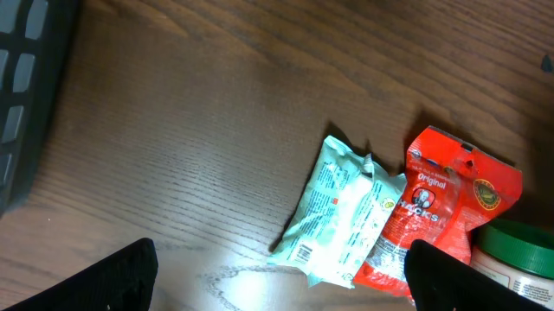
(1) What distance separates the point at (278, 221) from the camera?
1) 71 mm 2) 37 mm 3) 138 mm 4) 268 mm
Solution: 4
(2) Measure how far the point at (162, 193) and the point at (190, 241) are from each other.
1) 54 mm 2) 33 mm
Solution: 1
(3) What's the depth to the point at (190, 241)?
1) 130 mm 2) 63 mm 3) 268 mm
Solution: 3
